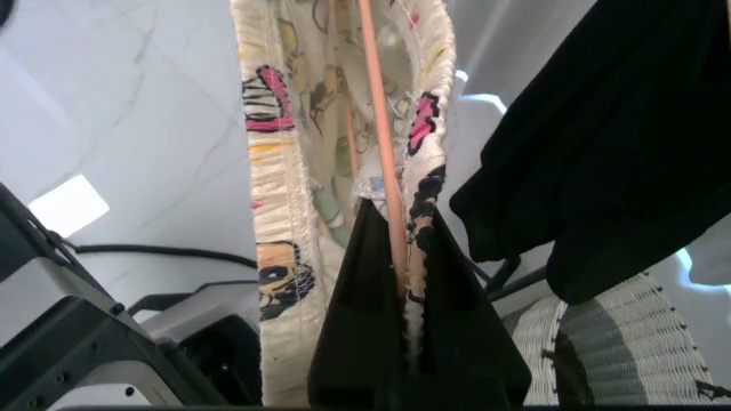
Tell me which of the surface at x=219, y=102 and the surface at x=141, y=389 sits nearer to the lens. The surface at x=141, y=389.
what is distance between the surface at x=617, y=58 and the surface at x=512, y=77 Around 865 mm.
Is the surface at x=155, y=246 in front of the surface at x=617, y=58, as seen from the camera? No.
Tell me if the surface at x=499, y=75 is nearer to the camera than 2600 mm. Yes.
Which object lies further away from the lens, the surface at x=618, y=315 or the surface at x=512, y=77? The surface at x=512, y=77.
